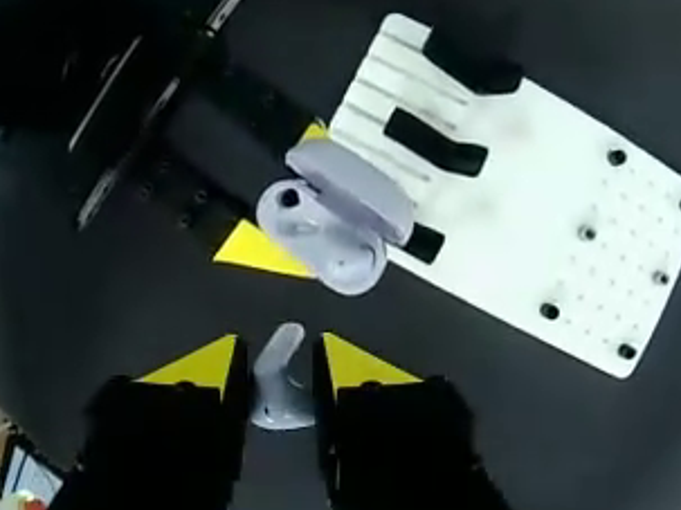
Determine whether the surface at column 329, row 246 is positioned farther from the camera than the surface at column 650, row 468. Answer yes or no.
No.
Can you tell me which is farther away, the surface at column 100, row 93 or the surface at column 520, row 37?
surface at column 520, row 37
Please give distance of the surface at column 542, row 115 from the surface at column 329, row 246. Answer in millimetres.
228
need distance the surface at column 100, row 93 to the surface at column 520, row 37
Answer in millimetres.
291
